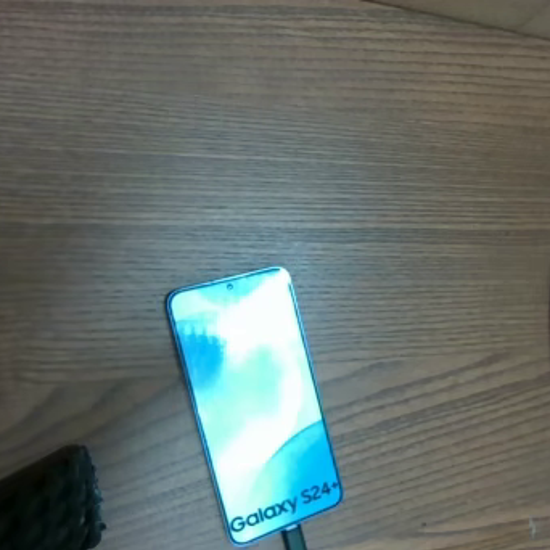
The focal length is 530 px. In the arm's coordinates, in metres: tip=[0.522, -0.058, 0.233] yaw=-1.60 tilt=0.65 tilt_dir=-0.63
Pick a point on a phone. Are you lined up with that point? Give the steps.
Phone: pixel (259, 409)
Going straight down, the gripper lands at: (193, 372)
Error right in the image ≈ 0.040 m
Error up in the image ≈ -0.023 m
Image right, in the arm's axes = (cos(yaw), sin(yaw)) = (cos(-1.60), sin(-1.60)) = (-0.029, -1.000)
Image up, in the arm's axes = (-sin(yaw), cos(yaw)) = (1.000, -0.029)
Move = error right × image right + error up × image up = 0.040 × (-0.029, -1.000) + (-0.023) × (1.000, -0.029) = (-0.024, -0.039) m
Target = tip + move = (0.522, -0.058) + (-0.024, -0.039) = (0.498, -0.097) m
Distance to move = √((-0.024)² + (-0.039)²) = 0.046 m
Lined up (within 0.02 m)? 0.046 ≥ 0.02, so no
